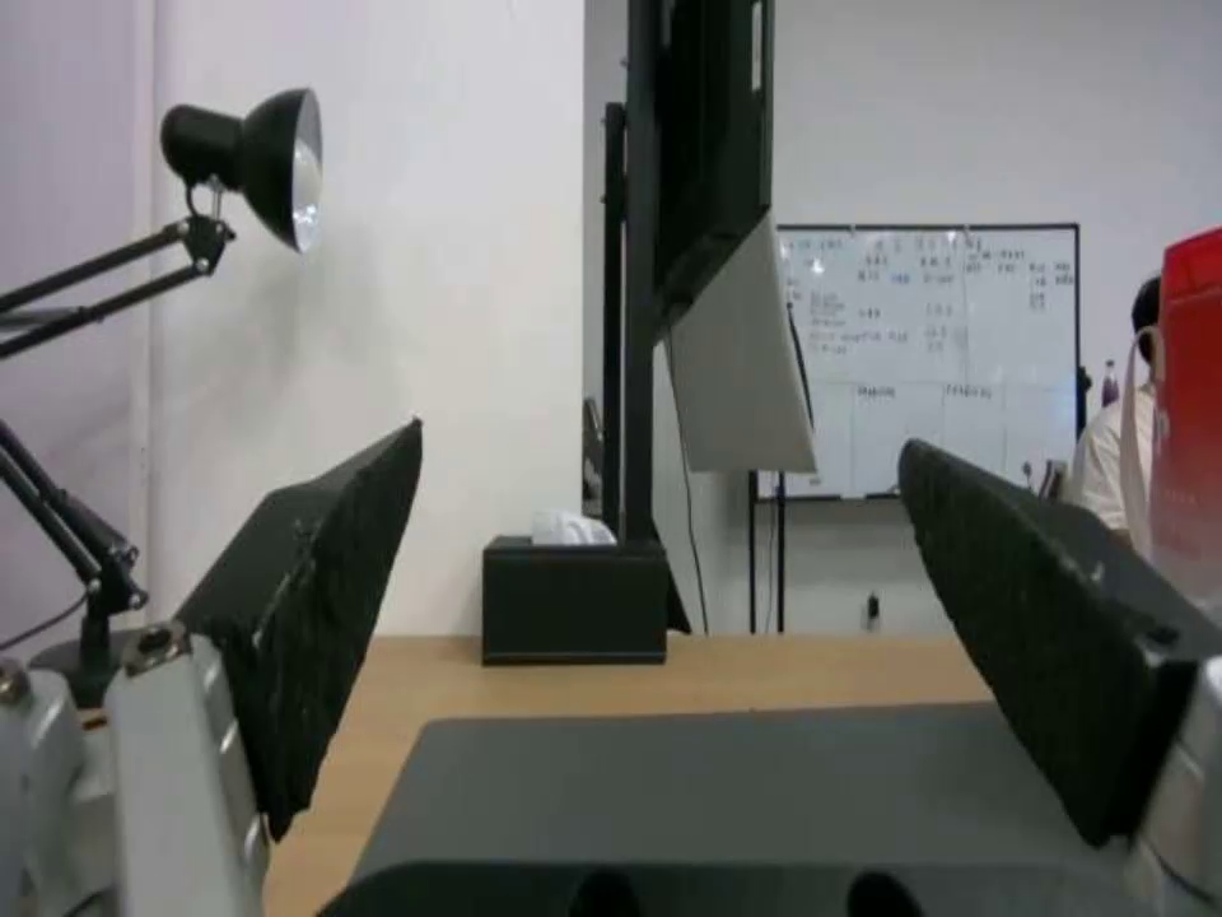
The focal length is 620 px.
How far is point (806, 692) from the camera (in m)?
0.590
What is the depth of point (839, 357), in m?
2.787
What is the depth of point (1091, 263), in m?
2.934
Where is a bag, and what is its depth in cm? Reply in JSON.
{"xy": [1178, 517], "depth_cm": 39.1}
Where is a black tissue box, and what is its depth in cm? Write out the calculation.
Pixel: (561, 603)
Opposite edges: (483, 600), (666, 600)
Size in the image = 666 - 483 = 183 px
Real size ≈ 19.6 cm
Distance = focal length × real size / size in the image = 620 × 19.6 / 183 = 66.4 cm
